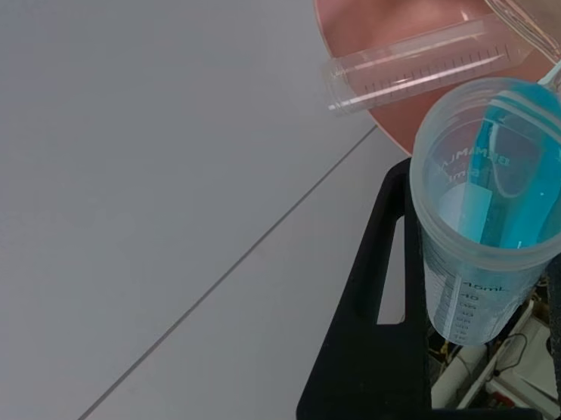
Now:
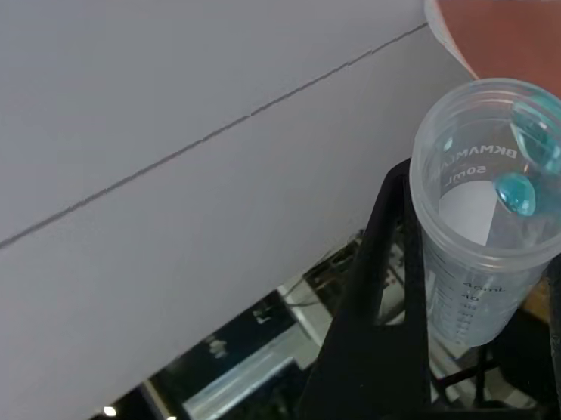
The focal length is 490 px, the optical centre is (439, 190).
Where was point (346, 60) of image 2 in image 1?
[321, 174]
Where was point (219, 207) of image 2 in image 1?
[245, 350]
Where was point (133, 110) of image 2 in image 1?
[120, 300]
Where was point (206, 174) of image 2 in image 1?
[218, 326]
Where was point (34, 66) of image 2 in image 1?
[4, 300]
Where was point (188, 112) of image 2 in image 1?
[177, 280]
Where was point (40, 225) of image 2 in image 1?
out of view
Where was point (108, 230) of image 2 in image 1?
[138, 412]
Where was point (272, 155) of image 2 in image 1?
[281, 284]
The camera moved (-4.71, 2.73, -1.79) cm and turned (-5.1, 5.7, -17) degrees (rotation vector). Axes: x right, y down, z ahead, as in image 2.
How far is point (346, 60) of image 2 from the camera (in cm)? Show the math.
Match in image 1: (321, 174)
Lens distortion: small
Corrected for the turn = (321, 174) rotated by (5.1, -5.7, 17) degrees = (284, 87)
Shift in x = 284 - 346 = -62 px
Pixels from centre = 284 - 439 = -155 px
Depth = (focal length * move right - pixels from centre * move ahead) / shift = (490 * (-4.71) - (-155) * (-1.79)) / (-62) = (-2307.9 - 277.45) / (-62) = -2585.35 / (-62) = 41.7 cm
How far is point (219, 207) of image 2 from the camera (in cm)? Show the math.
Match in image 1: (245, 350)
Lens distortion: small
Corrected for the turn = (245, 350) rotated by (5.1, -5.7, 17) degrees = (157, 238)
Shift in x = 157 - 219 = -62 px
Pixels from centre = 157 - 439 = -282 px
Depth = (focal length * move right - pixels from centre * move ahead) / shift = (490 * (-4.71) - (-282) * (-1.79)) / (-62) = (-2307.9 - 504.78) / (-62) = -2812.68 / (-62) = 45.4 cm
